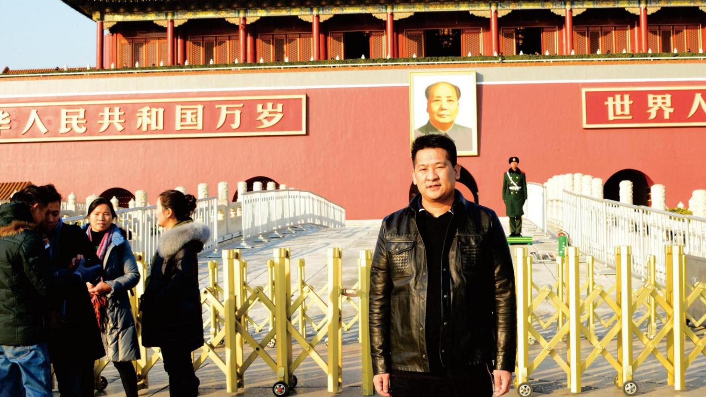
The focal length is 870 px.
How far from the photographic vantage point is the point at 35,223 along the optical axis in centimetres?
448

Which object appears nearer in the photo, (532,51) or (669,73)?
(669,73)

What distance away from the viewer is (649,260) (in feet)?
19.9

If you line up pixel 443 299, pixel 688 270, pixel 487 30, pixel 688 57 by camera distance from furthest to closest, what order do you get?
pixel 487 30 → pixel 688 57 → pixel 688 270 → pixel 443 299

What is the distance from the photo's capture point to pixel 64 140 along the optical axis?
78.8 ft

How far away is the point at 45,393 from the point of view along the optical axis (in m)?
4.32

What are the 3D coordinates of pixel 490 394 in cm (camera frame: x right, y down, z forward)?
(52, 73, 324)

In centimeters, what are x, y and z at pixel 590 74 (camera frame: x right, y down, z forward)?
(620, -324, 2226)

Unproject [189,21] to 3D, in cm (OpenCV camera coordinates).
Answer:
(-493, -538, 2707)

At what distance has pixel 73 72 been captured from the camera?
24.1m

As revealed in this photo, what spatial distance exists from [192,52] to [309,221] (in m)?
9.93

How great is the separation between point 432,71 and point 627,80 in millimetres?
5084

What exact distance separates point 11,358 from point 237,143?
758 inches

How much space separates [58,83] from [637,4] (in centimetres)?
1613

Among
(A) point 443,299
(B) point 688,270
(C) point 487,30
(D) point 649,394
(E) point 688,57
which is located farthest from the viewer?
(C) point 487,30

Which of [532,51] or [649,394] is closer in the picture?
[649,394]

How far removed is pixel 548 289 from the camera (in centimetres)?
549

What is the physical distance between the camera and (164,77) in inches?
927

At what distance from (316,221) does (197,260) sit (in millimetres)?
15445

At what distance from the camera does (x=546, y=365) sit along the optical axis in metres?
6.54

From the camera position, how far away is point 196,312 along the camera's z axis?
16.3ft

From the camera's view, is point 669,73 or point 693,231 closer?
point 693,231

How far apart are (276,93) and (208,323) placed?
16.0 metres
